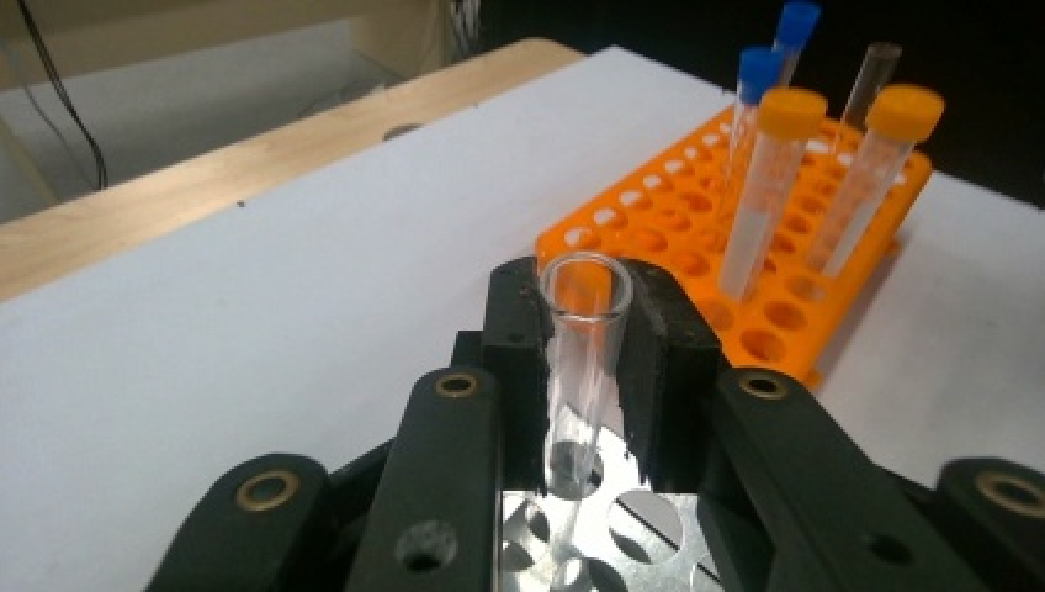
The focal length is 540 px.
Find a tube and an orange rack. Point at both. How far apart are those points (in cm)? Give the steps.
Tube: at (905, 114), depth ~ 18.3 cm
Orange rack: at (651, 220), depth ~ 26.2 cm
Offset across the image ~ 7.4 cm
Depth offset = 26.2 - 18.3 = 7.9 cm
Total distance = sqrt(offset across the image**2 + depth offset**2) = sqrt(7.4**2 + 7.9**2) = 10.8 cm
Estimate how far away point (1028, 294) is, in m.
0.313
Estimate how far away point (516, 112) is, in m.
0.432
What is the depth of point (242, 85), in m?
1.830
